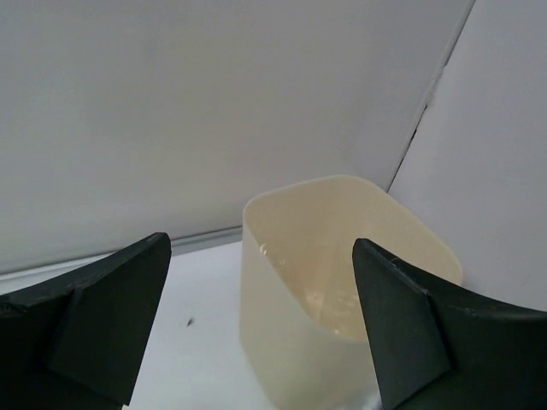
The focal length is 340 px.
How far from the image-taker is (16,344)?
0.063m

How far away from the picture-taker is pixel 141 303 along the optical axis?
0.121 m

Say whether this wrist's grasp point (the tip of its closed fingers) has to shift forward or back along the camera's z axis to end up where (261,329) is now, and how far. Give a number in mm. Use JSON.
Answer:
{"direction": "forward", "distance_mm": 235}

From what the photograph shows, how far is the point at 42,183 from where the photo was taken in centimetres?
49.4

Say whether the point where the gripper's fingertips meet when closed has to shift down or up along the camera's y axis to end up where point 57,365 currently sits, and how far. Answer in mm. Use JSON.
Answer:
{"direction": "down", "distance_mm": 19}

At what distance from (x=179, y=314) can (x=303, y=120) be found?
1.318 feet

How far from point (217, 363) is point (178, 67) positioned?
434 millimetres

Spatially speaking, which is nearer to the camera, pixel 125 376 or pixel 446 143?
pixel 125 376

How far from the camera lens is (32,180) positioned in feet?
1.593

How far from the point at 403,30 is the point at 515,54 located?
0.597 feet

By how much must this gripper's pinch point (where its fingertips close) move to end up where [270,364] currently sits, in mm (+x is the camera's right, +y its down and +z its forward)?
(2, 169, 247)

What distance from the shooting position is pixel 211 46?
1.523 ft

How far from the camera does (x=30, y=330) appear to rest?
6.7 centimetres

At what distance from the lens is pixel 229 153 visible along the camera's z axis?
1.957 feet

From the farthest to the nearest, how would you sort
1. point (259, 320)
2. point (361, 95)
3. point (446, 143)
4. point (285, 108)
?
point (446, 143) → point (361, 95) → point (285, 108) → point (259, 320)

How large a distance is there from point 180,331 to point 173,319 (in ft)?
0.083

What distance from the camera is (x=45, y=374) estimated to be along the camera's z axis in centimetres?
7.1

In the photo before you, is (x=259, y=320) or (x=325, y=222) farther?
(x=325, y=222)

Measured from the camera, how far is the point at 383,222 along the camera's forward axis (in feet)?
1.456

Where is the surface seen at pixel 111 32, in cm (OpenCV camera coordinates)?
(-19.8, -21.4, 40.6)

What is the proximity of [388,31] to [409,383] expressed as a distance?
0.606 m

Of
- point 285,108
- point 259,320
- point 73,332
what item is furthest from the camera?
point 285,108

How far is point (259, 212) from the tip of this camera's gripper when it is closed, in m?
0.252

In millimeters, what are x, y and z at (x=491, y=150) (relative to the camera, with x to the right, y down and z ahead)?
(394, -104, 603)

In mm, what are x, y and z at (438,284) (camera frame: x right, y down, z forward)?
(46, 21, 92)

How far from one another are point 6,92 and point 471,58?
0.731 metres

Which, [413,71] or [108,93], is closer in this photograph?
[108,93]
